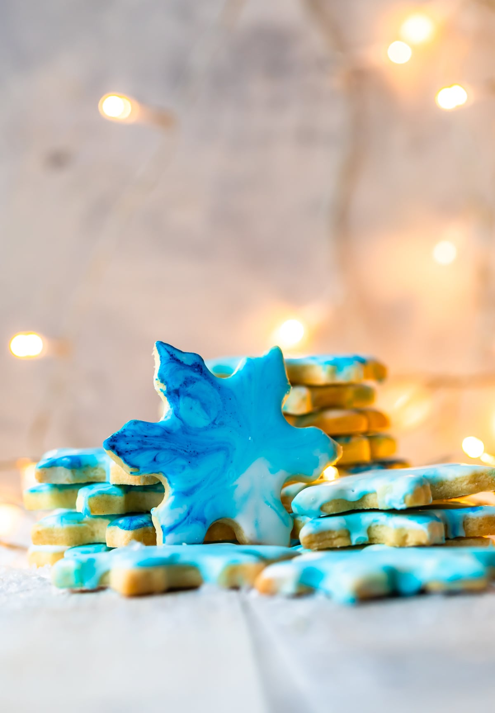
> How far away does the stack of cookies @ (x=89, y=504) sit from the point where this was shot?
37.4cm
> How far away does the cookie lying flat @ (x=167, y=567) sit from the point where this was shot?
31.3cm
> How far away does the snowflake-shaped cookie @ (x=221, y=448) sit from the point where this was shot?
37.2cm
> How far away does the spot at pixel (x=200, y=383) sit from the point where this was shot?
37.5cm
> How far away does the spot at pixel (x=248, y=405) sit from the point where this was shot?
38.1cm
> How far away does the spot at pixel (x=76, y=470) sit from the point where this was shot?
39.0cm
